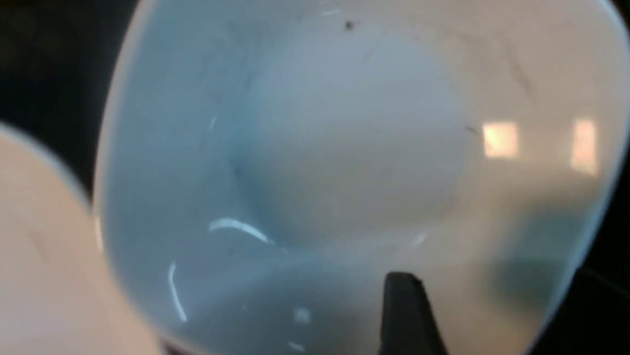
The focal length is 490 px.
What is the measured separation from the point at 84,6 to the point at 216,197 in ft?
0.214

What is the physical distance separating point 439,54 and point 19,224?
132 mm

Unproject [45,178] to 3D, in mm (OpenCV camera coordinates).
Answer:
(-78, 0, 143)

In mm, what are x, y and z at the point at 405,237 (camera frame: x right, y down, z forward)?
(27, 18, 147)

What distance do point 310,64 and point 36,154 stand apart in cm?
8.2

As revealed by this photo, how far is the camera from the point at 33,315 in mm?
154

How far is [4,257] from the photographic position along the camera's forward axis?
0.150 m

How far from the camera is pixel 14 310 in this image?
0.505ft

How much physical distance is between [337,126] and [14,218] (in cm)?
9.9

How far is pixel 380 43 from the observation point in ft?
0.462

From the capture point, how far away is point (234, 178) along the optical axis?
14.1cm

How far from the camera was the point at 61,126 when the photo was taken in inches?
5.76

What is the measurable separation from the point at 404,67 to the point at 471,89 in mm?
20

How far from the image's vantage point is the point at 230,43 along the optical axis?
130 mm

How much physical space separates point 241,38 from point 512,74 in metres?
0.073

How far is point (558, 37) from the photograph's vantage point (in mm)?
127

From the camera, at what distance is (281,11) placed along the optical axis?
0.134m

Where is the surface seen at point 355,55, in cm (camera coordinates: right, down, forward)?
(1.2, -3.5, 14.1)
